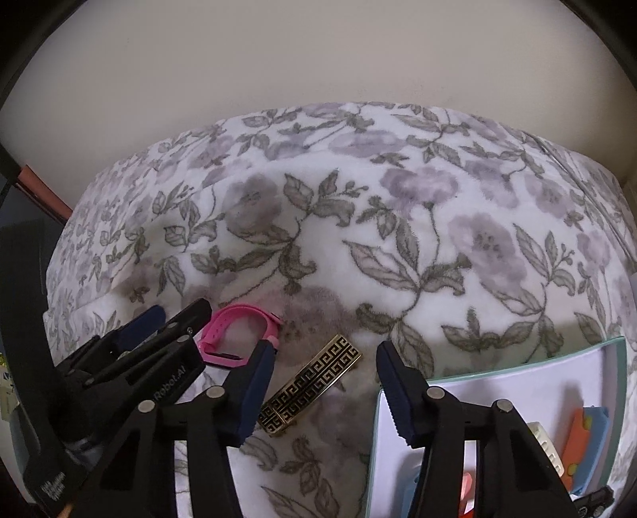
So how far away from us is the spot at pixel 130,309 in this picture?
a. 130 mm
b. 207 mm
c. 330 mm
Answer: b. 207 mm
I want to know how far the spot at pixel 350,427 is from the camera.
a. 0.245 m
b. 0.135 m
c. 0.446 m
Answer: b. 0.135 m
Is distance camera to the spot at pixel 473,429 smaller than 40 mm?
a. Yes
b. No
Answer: b. No
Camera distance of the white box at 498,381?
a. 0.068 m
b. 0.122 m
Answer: b. 0.122 m
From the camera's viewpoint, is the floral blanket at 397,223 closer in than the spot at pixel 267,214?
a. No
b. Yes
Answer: b. Yes
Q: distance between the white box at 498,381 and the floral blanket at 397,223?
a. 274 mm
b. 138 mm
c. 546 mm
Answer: b. 138 mm
